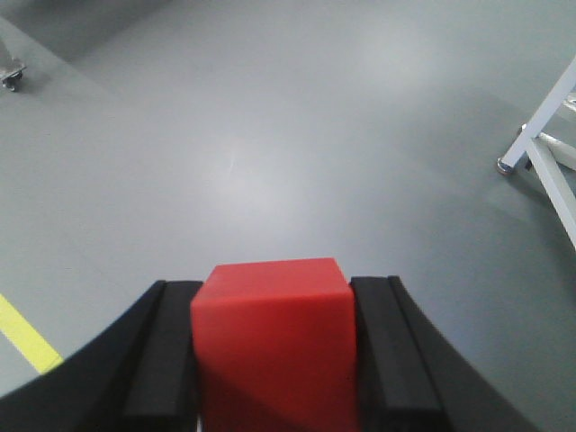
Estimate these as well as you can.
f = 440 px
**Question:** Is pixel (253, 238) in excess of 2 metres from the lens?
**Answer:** No.

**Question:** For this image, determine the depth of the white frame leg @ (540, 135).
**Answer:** ~1.3 metres.

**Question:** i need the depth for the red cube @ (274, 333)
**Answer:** ~0.1 metres.

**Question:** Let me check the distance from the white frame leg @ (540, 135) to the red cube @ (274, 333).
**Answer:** ~1.4 metres.

